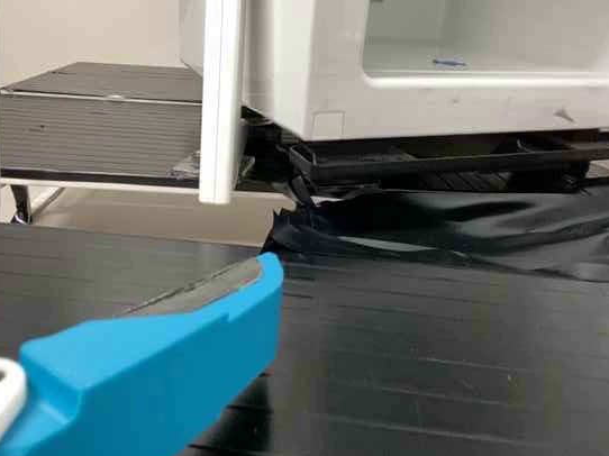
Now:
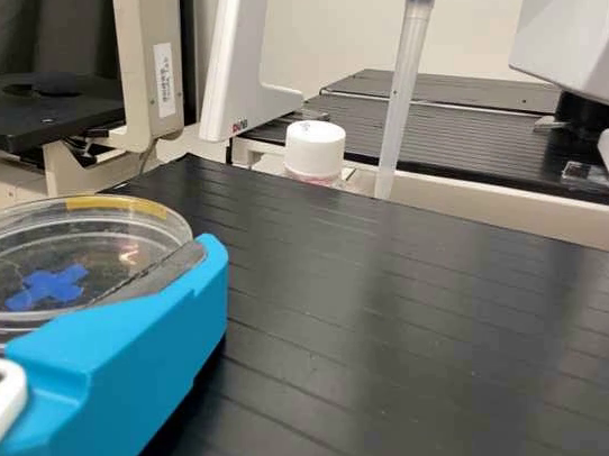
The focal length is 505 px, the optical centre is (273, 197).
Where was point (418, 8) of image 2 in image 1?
out of view
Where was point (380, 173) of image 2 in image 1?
out of view
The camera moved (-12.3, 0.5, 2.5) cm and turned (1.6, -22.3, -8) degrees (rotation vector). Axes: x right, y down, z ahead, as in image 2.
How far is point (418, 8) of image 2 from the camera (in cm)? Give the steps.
Same point in image 1: out of view, so can't triangulate
Estimated depth ≈ 32.2 cm
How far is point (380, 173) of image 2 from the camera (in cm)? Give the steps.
Same point in image 1: out of view, so can't triangulate
Estimated depth ≈ 35.6 cm
